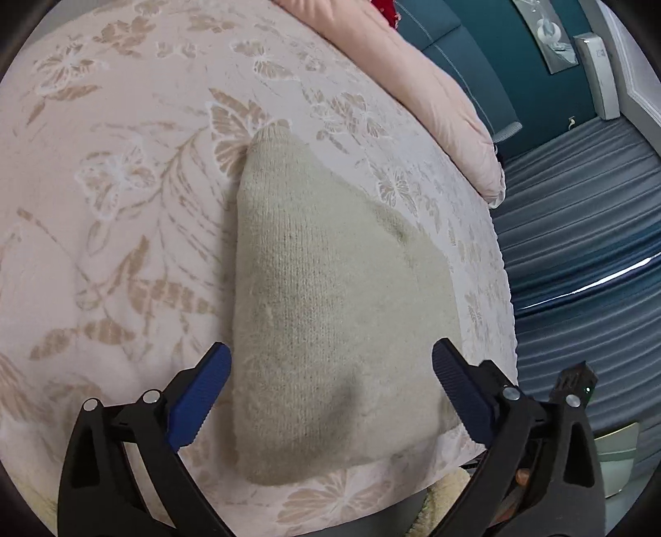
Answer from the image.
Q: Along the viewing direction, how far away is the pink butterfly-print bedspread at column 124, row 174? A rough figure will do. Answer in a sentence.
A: That's 5 inches.
